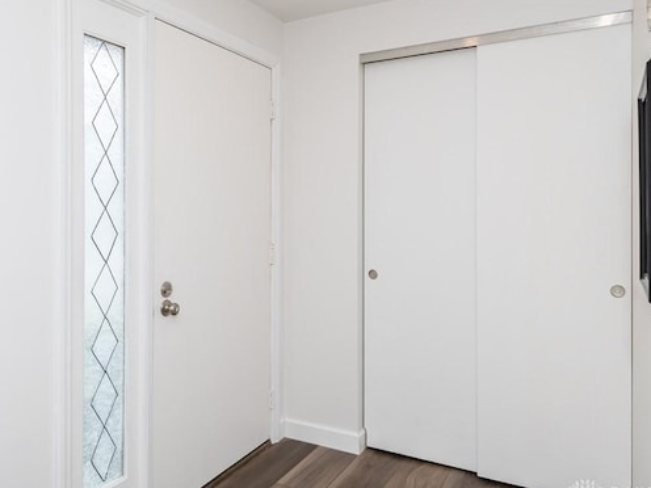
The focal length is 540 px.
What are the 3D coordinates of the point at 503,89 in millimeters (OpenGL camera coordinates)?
(827, 721, -2565)

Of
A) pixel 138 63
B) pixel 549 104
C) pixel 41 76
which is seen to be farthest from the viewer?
pixel 549 104

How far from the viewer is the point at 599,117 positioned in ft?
7.86

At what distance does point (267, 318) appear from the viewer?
117 inches

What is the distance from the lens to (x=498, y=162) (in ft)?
8.46

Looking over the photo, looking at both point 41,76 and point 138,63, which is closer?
point 41,76

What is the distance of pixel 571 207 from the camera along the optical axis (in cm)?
246

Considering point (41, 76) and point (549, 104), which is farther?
point (549, 104)

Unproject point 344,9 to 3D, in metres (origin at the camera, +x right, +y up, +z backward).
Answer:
(0.10, 1.26, -2.89)

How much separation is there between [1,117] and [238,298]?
142cm

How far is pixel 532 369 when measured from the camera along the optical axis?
2.57 meters

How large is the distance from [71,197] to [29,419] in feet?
2.42

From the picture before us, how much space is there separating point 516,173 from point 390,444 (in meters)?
1.56

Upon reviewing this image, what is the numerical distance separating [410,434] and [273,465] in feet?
2.41

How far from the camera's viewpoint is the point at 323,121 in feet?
9.76

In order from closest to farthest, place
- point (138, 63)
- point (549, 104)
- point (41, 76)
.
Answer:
point (41, 76)
point (138, 63)
point (549, 104)

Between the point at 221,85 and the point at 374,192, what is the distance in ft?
3.23

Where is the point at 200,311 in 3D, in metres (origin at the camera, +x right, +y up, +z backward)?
(-0.58, -0.31, -2.45)

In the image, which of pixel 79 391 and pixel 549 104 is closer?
pixel 79 391

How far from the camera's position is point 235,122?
2651 mm

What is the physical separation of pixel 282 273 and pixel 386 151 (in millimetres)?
897

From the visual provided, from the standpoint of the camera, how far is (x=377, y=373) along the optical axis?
298 cm

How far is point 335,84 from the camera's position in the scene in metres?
2.94
